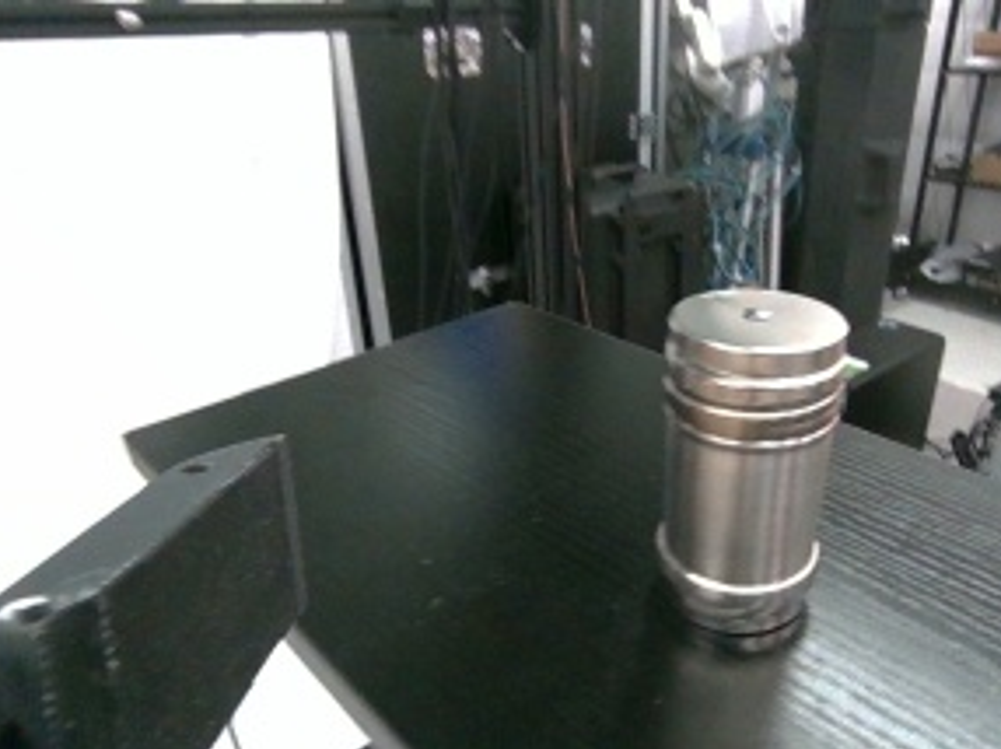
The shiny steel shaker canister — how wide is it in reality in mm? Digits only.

37

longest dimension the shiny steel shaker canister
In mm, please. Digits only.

84

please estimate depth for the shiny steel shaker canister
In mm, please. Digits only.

160

